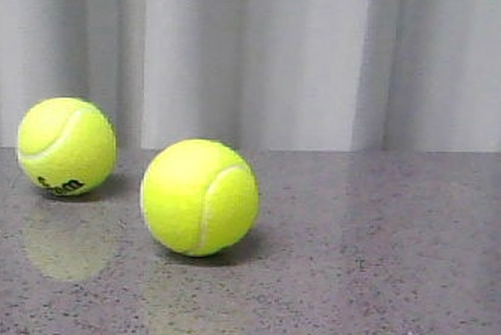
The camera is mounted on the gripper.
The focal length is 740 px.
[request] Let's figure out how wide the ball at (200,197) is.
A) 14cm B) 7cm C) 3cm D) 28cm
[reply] B) 7cm
